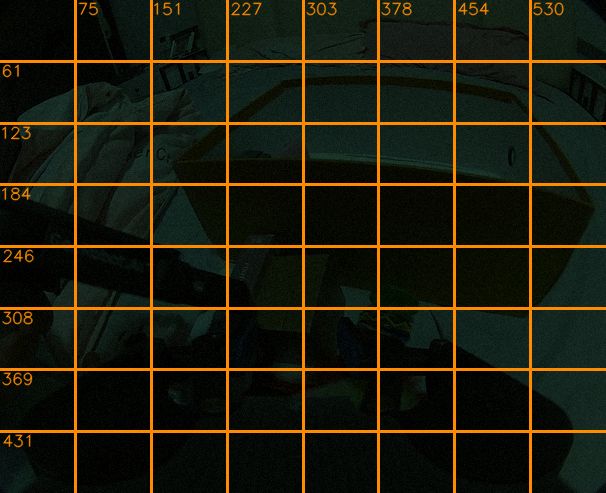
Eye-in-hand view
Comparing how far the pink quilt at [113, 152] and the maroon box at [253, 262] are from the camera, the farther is the pink quilt.
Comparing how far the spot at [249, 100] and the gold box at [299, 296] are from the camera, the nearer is the gold box at [299, 296].
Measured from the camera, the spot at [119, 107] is 40.9 cm away.
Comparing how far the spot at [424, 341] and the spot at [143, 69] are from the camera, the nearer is the spot at [424, 341].
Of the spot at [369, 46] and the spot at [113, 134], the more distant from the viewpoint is the spot at [369, 46].
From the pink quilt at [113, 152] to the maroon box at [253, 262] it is 28.4 cm.
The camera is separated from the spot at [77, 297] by 23.6 cm.
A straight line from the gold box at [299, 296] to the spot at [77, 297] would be 25.2 cm long.
